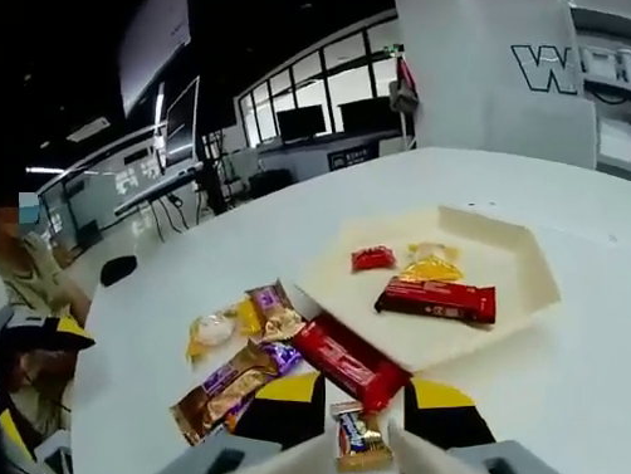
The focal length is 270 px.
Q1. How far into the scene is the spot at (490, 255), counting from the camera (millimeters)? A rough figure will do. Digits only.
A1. 218

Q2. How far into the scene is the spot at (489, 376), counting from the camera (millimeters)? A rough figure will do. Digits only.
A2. 119

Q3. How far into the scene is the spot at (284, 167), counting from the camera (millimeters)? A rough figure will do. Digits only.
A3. 2554

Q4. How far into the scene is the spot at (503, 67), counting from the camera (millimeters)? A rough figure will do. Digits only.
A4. 1521

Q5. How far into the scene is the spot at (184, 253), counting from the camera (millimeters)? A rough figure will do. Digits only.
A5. 442

